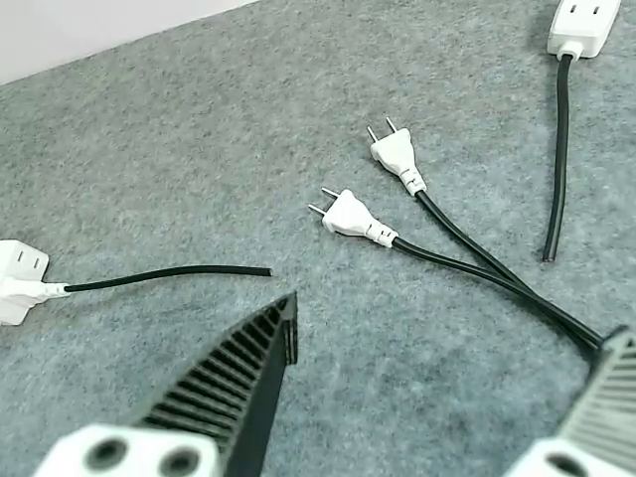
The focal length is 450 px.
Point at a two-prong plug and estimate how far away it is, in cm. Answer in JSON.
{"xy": [348, 218], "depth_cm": 23.6}
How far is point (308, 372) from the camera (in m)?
0.211
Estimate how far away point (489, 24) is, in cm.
29.8
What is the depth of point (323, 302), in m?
0.227
